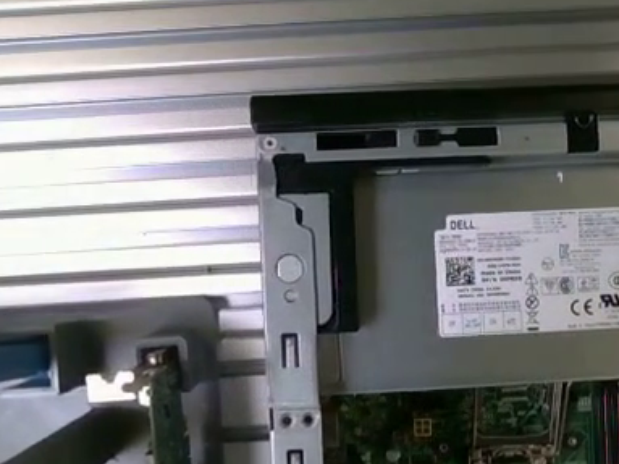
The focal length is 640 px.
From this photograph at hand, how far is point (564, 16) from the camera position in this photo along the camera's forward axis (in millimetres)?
388

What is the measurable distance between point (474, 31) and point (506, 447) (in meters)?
0.242

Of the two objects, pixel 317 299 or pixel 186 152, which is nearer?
pixel 317 299

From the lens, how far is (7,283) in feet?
1.227

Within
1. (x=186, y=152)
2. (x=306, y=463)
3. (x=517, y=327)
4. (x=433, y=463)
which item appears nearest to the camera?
(x=306, y=463)

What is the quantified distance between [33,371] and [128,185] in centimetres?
12.1

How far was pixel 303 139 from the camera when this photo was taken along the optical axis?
0.216m

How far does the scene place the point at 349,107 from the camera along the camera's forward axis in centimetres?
21.7

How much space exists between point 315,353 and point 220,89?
224mm

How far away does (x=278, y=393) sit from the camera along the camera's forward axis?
8.01 inches

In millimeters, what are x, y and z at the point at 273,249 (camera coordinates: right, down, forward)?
(-12, 6, 207)

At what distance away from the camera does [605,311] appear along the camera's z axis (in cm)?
22.3

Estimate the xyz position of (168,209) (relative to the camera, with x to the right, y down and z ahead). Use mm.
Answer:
(-83, -13, 379)

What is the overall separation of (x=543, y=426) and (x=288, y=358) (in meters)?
0.220

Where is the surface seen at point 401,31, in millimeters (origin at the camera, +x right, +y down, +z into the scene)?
(54, -117, 388)

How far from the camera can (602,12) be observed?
38.8cm

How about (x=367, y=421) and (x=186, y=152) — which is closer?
(x=367, y=421)

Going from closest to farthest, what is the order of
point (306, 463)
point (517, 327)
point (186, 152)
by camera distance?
point (306, 463), point (517, 327), point (186, 152)

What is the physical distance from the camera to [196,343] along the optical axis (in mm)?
357

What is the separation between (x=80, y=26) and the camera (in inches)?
15.25

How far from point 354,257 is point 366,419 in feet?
0.577

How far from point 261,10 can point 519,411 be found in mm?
278

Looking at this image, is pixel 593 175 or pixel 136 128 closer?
pixel 593 175
